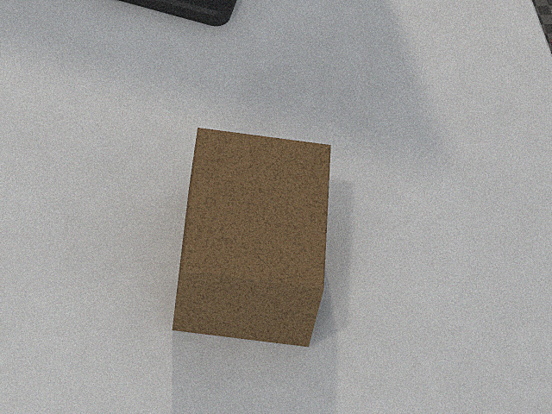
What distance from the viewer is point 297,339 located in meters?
0.773

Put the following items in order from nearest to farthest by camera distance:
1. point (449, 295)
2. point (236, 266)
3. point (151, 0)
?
point (236, 266) → point (449, 295) → point (151, 0)

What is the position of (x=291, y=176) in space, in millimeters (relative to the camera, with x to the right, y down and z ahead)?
(8, -15, 778)

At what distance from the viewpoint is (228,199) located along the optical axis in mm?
765

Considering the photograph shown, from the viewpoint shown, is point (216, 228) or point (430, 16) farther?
point (430, 16)

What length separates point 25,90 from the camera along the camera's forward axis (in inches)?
33.67

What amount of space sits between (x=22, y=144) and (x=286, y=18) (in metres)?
0.173

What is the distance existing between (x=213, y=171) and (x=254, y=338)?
0.267 feet

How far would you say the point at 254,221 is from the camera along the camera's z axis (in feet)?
2.490

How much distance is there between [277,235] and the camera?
2.479 ft

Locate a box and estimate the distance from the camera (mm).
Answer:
(254,238), 753 mm

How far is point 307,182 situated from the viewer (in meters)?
0.777

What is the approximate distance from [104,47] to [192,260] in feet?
0.613

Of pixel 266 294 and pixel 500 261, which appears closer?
pixel 266 294

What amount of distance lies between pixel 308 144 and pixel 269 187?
34mm

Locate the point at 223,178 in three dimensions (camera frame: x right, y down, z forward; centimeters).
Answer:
(-2.5, -1.3, 77.2)

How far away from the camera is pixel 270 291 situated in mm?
745

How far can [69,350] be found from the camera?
76.0 centimetres
